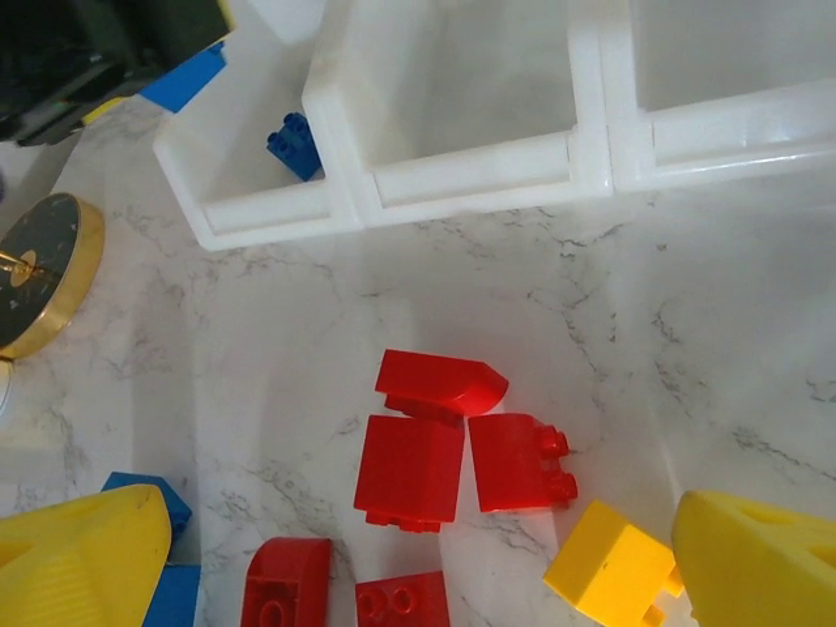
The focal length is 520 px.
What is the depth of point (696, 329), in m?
0.20
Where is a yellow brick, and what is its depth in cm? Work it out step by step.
Pixel: (611, 568)
Edge pixels: (566, 541), (654, 597)
Span in the image = sqrt((654 - 566)^2 + (597 - 541)^2) = 104 px
Real span ≈ 3.3 cm
Depth = focal length * real span / span in the image = 520 * 3.3 / 104 = 16.5 cm
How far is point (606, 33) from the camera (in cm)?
17.8
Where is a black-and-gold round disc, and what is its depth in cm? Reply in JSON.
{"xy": [37, 268], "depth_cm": 43.8}
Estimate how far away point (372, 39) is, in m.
0.26
